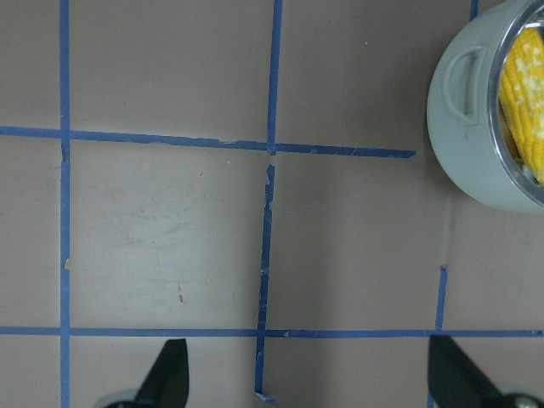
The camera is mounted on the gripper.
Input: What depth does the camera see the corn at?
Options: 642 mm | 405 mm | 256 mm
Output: 405 mm
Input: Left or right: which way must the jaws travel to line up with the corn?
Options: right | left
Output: right
